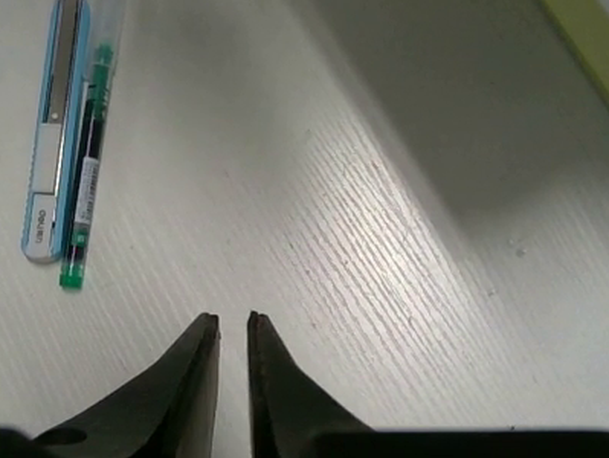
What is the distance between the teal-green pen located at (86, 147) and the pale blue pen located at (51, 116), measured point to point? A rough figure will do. About 0.02 meters
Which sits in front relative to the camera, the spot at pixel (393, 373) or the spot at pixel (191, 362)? The spot at pixel (191, 362)
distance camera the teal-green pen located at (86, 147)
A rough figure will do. About 0.27 meters
